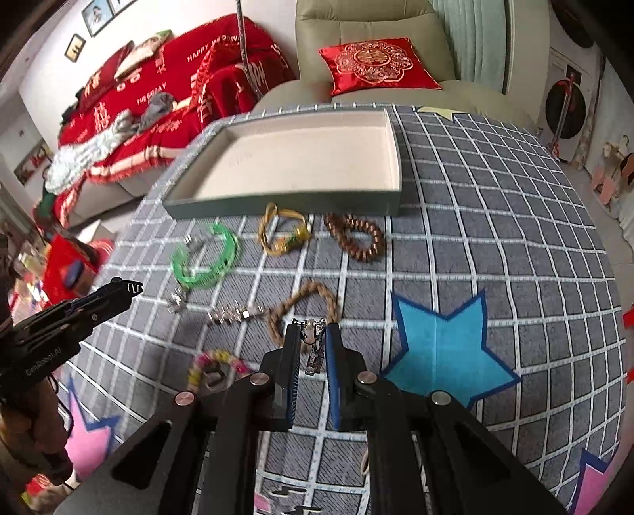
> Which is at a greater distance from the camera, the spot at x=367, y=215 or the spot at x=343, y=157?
the spot at x=343, y=157
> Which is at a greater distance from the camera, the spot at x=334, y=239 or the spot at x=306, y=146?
the spot at x=306, y=146
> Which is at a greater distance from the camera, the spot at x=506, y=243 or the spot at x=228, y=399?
the spot at x=506, y=243
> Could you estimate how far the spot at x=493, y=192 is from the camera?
approximately 22.4 centimeters
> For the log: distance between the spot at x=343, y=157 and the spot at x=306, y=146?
approximately 6.6 centimeters
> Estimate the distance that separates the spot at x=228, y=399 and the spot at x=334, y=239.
approximately 18.5 centimeters
